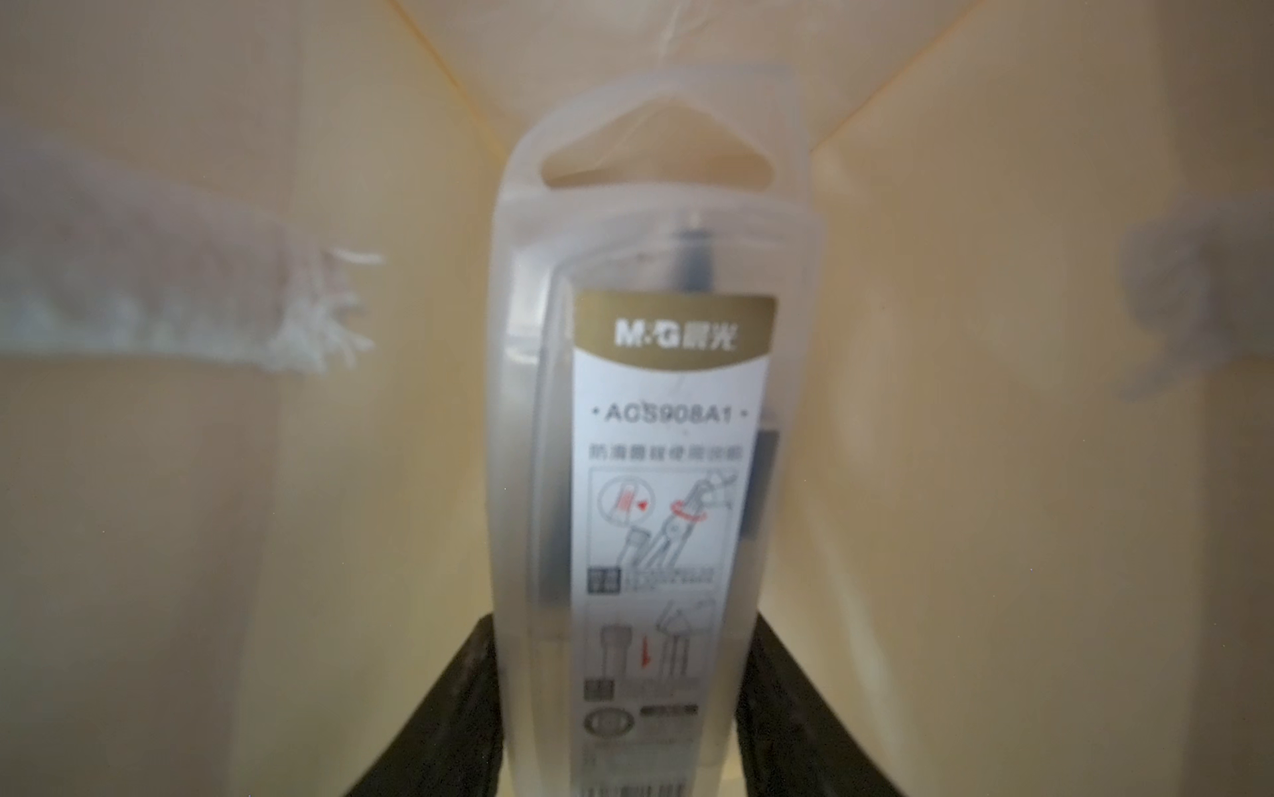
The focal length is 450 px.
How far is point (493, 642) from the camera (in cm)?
8.3
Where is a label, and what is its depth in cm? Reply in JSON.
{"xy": [669, 353], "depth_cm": 6.4}
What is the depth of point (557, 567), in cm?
7.4
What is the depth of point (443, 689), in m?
0.073
